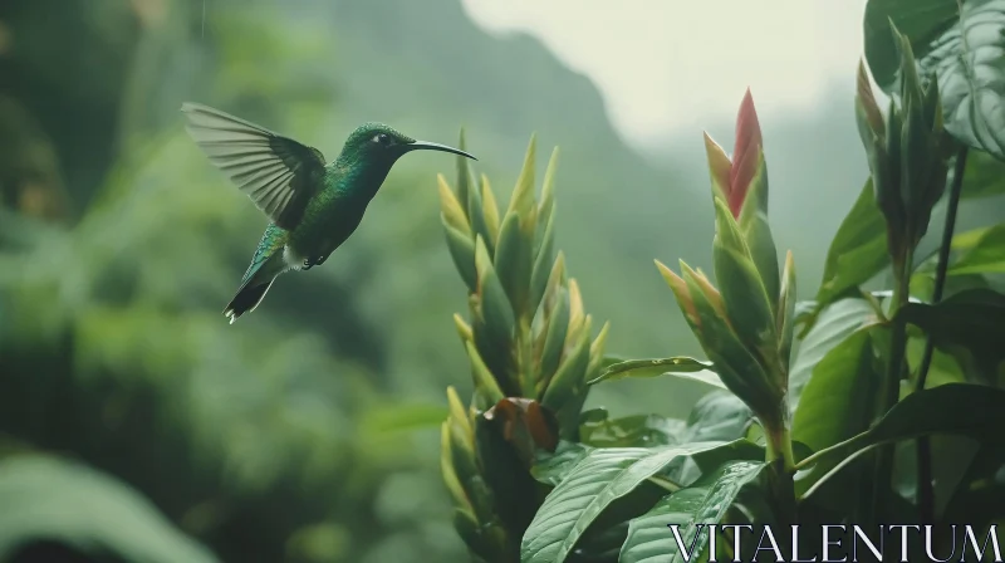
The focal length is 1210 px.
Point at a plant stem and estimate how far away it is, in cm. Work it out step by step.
Position in the image: (930, 348)
Opposite edges: (922, 522), (964, 145)
Span in the image = √((964 − 922)² + (522 − 145)²) = 379 px
Real span ≈ 11.7 cm
Depth = focal length × real span ÷ span in the image = 1210 × 11.7 ÷ 379 = 37.4 cm
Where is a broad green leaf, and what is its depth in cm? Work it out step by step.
Position in the image: (837, 397)
Opposite edges: (798, 490), (868, 327)
Span in the image = √((868 − 798)² + (490 − 327)²) = 177 px
Real span ≈ 5.6 cm
Depth = focal length × real span ÷ span in the image = 1210 × 5.6 ÷ 177 = 38.3 cm
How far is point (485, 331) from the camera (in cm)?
37.9
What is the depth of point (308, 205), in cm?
36.9
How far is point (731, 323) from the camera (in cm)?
33.7
